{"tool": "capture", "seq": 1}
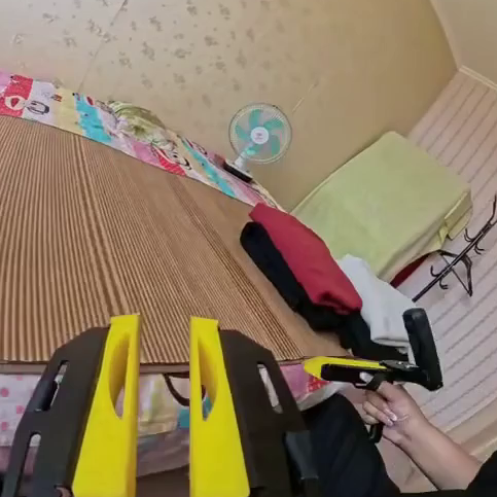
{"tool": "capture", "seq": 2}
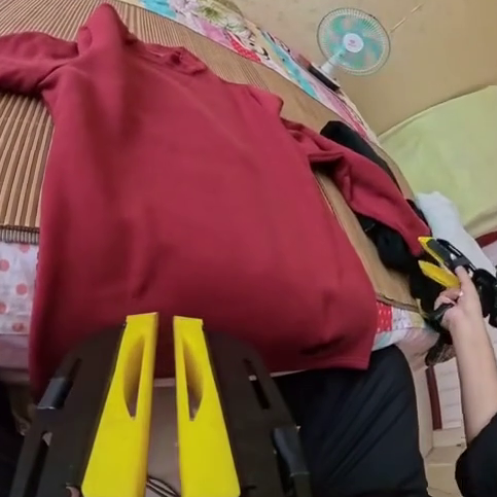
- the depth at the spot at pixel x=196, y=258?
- about 24.4 cm
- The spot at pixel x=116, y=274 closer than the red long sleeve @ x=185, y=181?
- yes
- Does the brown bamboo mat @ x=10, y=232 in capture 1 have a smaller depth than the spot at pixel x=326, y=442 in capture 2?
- yes
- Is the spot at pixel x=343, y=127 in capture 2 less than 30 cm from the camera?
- no
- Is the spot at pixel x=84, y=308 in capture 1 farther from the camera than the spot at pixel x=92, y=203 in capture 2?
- yes
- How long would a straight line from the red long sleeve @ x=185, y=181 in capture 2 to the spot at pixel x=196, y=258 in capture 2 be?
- about 8.7 cm
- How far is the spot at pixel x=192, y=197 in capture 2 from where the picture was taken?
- about 27.6 cm
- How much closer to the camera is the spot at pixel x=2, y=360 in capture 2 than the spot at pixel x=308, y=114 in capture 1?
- 188.2 cm
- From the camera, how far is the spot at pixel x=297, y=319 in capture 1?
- about 69.3 cm
